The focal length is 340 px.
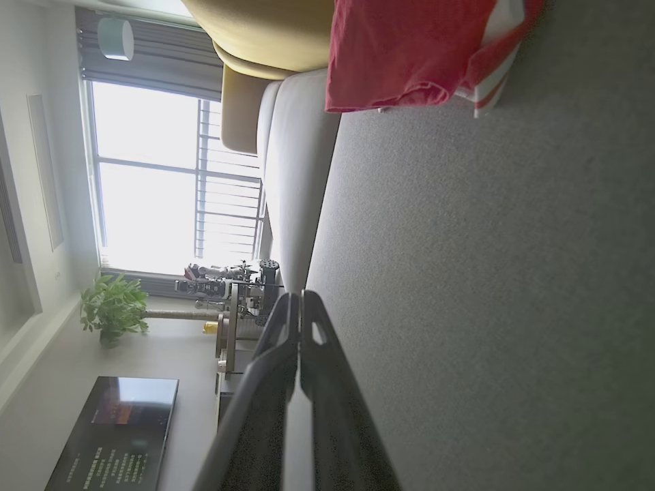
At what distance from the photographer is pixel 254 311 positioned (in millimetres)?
3163

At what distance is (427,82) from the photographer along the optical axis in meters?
0.174

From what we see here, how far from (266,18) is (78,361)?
12.572ft

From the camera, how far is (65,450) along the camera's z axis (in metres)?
2.408

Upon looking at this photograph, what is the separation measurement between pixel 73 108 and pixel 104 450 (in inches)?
118.19

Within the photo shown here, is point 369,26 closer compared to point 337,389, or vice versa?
point 337,389

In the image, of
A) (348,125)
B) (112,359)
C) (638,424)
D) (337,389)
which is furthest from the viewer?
(112,359)

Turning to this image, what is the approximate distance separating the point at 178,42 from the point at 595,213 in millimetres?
3678

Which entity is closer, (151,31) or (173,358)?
(151,31)

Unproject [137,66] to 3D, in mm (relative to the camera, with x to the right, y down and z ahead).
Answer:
(-1784, -1691, 2961)

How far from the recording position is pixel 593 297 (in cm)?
13.2

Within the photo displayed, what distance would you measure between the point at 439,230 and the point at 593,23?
11.1 centimetres

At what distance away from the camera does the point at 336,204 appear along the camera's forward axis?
0.381 metres

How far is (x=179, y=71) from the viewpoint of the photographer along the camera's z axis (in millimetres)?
3060

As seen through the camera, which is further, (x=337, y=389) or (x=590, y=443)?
(x=590, y=443)

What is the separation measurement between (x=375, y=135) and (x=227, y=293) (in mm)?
2913

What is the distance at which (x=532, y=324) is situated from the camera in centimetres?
15.3

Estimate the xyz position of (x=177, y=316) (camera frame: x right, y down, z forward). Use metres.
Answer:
(-1.657, 0.794, 3.572)

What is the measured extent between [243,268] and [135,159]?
1.753m

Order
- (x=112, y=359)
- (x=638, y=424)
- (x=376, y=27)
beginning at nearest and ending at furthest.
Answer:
(x=638, y=424)
(x=376, y=27)
(x=112, y=359)

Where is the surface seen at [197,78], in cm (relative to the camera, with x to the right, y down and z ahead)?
(-125.8, -162.0, 312.6)

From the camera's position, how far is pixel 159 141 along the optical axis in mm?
3385

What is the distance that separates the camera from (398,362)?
23.6 cm
